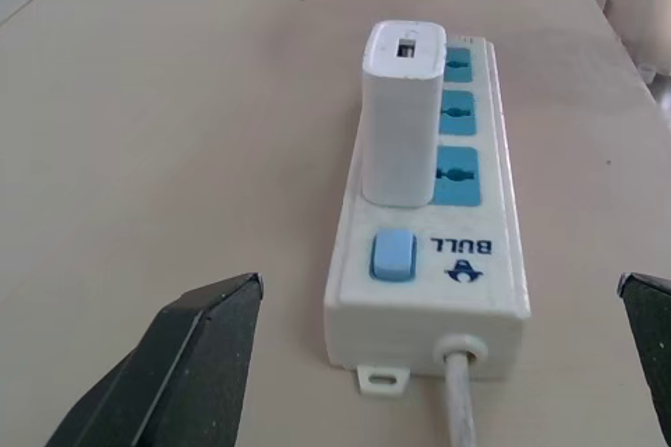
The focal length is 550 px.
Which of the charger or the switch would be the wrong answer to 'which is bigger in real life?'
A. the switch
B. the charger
A.
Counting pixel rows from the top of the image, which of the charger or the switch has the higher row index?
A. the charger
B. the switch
B.
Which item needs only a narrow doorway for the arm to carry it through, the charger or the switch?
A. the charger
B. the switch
B.
